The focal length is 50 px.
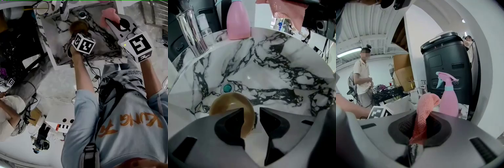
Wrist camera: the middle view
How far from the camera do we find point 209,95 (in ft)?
0.543

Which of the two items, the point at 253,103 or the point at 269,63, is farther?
the point at 269,63

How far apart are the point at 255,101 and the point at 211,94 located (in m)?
0.179

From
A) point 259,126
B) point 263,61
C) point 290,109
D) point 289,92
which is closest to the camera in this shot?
point 259,126

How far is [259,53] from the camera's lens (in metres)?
0.202

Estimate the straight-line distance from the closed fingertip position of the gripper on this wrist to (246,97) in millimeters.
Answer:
68

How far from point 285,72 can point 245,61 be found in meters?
0.182

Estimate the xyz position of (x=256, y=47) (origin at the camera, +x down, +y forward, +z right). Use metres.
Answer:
(-0.162, 0.190, 0.018)

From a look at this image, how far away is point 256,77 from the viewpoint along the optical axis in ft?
0.709

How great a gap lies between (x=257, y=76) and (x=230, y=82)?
0.394ft

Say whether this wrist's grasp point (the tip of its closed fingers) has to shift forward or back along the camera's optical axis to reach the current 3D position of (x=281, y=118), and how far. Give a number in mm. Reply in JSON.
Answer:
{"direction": "back", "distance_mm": 64}

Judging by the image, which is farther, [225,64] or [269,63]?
[269,63]

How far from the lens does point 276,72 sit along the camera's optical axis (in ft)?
0.690

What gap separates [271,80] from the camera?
0.209 metres

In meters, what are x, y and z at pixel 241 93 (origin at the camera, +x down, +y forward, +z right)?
(0.035, 0.180, -0.038)

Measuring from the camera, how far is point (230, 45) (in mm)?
120

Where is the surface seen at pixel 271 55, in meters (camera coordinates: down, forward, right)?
(-0.111, 0.171, 0.077)

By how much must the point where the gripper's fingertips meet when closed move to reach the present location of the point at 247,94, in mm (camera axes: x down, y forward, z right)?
(-17, 69, -22)

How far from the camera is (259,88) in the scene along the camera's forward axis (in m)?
0.190

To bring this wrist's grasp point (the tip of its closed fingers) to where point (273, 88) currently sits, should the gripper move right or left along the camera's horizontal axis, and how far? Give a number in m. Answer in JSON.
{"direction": "right", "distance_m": 0.079}

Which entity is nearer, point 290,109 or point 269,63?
point 290,109

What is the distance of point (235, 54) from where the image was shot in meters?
0.158

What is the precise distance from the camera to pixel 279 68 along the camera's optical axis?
182 mm

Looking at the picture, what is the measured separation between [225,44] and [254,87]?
6.88 inches

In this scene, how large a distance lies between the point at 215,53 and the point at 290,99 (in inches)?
11.87

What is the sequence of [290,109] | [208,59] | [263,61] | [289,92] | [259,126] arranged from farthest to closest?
[263,61] → [289,92] → [290,109] → [259,126] → [208,59]

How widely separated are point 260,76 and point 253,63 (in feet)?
0.315
